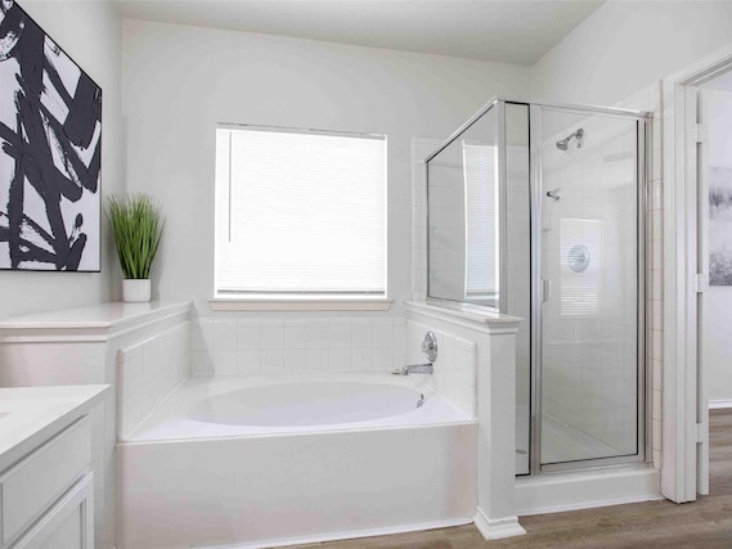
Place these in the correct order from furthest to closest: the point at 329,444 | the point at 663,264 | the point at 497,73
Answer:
1. the point at 497,73
2. the point at 663,264
3. the point at 329,444

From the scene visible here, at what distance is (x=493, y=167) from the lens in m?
1.95

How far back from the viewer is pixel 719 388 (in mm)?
3329

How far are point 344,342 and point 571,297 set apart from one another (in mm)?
1385

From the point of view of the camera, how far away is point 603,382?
2.20m

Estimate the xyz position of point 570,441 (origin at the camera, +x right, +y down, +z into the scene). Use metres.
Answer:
(1.05, 0.86, 2.07)

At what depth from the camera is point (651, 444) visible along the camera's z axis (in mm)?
2021

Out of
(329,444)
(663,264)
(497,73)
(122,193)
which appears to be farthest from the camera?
(497,73)

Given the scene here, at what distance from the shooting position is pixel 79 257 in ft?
6.18

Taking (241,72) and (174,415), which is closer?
(174,415)

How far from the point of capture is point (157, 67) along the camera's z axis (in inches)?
96.6

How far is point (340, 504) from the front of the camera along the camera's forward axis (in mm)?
1641

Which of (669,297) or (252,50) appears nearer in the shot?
(669,297)

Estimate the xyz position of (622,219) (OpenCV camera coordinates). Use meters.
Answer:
(1.34, -0.29, 2.11)

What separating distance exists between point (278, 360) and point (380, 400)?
0.70m

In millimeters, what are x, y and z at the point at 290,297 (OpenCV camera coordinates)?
(-499, 152, 2610)

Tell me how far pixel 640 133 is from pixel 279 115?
6.75 ft

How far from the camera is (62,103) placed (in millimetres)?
1744

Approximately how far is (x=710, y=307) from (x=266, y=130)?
3.78m

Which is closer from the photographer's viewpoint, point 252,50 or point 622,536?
point 622,536

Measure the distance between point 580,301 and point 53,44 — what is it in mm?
2796

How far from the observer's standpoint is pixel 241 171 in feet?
8.46

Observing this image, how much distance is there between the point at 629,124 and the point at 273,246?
2115 millimetres
